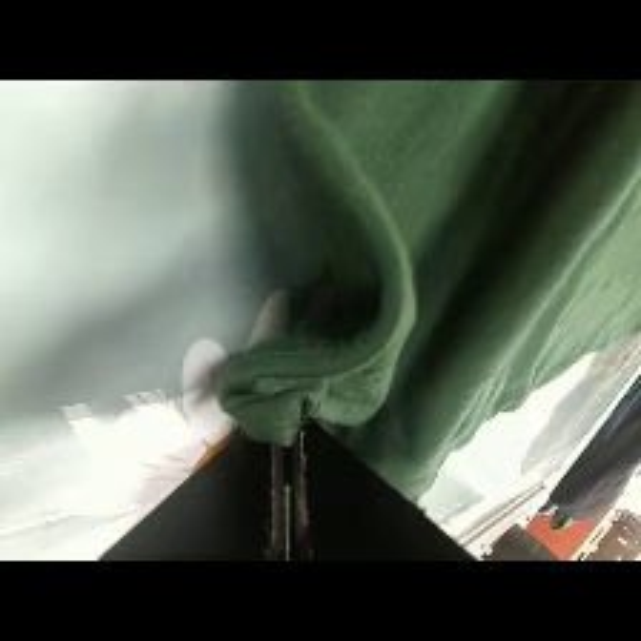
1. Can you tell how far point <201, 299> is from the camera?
5.6 in
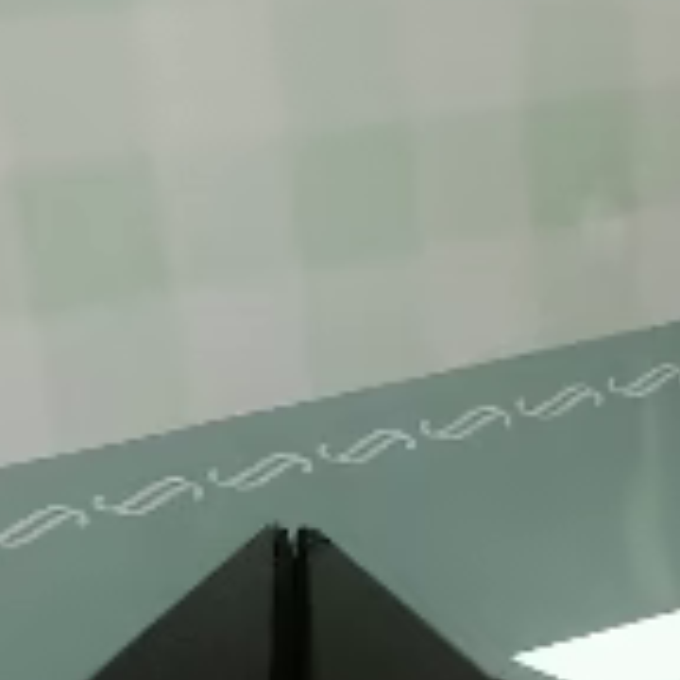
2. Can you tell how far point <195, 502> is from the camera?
13.2 in
